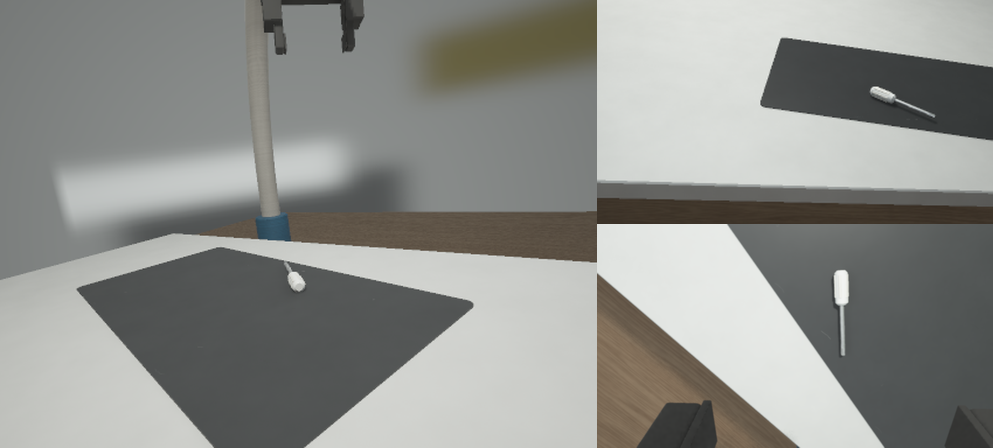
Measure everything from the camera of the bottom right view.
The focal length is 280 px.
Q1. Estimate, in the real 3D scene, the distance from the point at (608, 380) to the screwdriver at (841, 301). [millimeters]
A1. About 1257 mm.

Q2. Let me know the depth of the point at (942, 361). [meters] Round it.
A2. About 0.39 m.

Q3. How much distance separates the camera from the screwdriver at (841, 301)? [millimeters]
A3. About 340 mm.

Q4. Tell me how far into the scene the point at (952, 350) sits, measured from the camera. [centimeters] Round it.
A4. About 38 cm.

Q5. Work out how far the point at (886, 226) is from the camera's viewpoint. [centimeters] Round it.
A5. About 33 cm.

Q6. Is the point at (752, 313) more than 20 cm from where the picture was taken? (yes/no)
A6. Yes.

